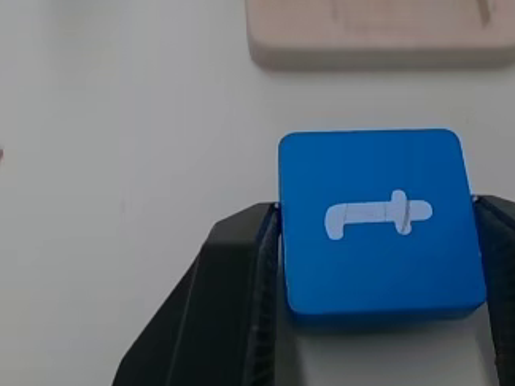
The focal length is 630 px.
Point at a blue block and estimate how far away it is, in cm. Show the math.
Location: (377, 218)
Edge pixels: (376, 130), (387, 323)
Size in pixels = √((387 - 376)² + (323 - 130)²) = 193 px
Actual size ≈ 3.1 cm
Distance = focal length × actual size / size in pixels = 630 × 3.1 / 193 = 10.1 cm
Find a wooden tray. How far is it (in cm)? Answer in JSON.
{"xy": [325, 11], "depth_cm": 13.9}
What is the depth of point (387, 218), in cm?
9.6
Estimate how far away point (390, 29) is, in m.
0.139
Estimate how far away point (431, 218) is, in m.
0.097
